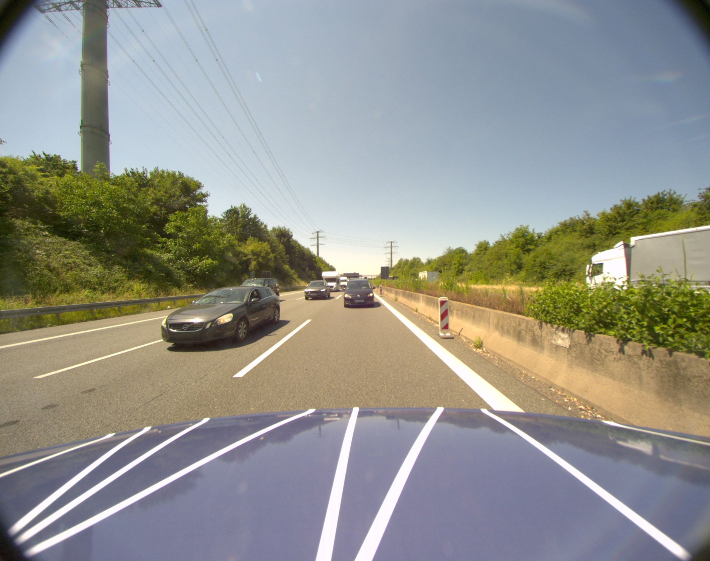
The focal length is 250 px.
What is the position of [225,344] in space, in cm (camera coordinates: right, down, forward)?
(-310, 145, 589)

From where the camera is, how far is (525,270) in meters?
37.2

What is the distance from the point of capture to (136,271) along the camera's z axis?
1919 centimetres

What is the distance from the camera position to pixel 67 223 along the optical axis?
18.8m

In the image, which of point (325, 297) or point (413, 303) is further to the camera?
point (325, 297)

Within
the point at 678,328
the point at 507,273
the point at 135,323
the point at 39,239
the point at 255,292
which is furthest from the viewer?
the point at 507,273

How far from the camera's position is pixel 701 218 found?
20.0 m

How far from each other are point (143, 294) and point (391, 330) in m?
16.0

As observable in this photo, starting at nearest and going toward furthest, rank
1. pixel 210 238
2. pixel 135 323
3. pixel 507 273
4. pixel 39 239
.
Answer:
pixel 135 323 → pixel 39 239 → pixel 210 238 → pixel 507 273

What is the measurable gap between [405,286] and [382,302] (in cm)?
286

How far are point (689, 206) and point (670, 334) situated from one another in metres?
31.4

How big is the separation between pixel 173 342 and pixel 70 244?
2008 cm

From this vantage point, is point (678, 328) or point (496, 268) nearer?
point (678, 328)

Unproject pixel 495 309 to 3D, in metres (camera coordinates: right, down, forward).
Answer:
(3.19, 0.61, 5.72)

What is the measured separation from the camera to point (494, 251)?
167 ft

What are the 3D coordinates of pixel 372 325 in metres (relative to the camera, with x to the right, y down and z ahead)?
(0.60, 1.53, 9.12)

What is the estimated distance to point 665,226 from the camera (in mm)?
21507

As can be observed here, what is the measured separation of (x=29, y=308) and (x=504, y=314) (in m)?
17.1

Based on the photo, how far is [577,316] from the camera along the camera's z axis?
346 cm

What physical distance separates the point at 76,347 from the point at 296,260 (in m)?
71.8

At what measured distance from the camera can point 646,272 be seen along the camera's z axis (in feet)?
42.2

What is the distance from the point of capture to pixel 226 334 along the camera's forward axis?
19.5 feet

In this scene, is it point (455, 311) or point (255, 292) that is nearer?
point (455, 311)
